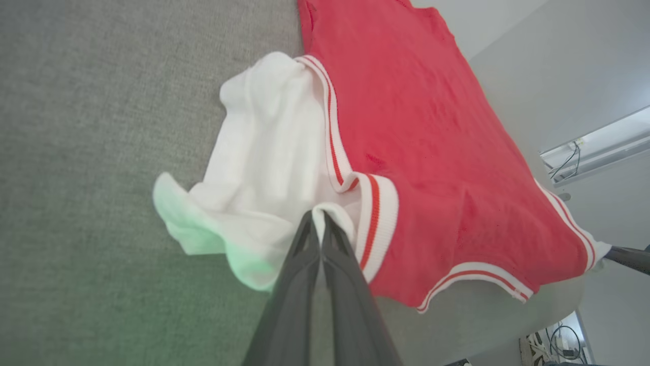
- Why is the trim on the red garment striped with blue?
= It's white with a red stripe.
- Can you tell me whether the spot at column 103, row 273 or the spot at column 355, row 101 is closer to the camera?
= spot at column 103, row 273
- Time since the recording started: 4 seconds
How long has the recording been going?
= The recording has been going for 4 seconds.
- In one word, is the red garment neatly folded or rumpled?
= Rumpled
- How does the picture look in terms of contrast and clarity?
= The picture looks hazy and washed out, with low contrast.
